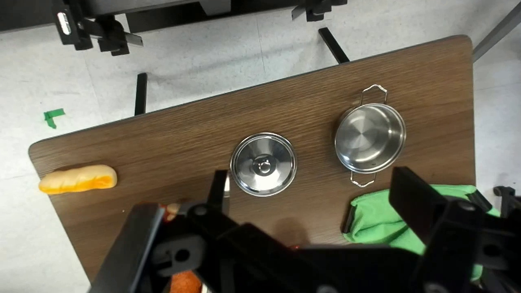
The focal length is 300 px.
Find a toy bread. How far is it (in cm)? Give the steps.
Pixel: (77, 179)
Opposite edges: (76, 168), (79, 192)
Apparent size = √((79 − 76)² + (192 − 168)²) = 24 px
Actual size ≈ 3.4 cm
Depth = focal length × actual size / apparent size = 300 × 3.4 / 24 = 42.5 cm
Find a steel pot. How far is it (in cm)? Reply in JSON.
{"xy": [370, 138], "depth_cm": 44.6}
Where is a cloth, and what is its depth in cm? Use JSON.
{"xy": [376, 216], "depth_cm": 47.9}
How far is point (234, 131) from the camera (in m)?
0.435
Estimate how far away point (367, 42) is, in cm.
112.7
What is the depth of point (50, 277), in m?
1.285
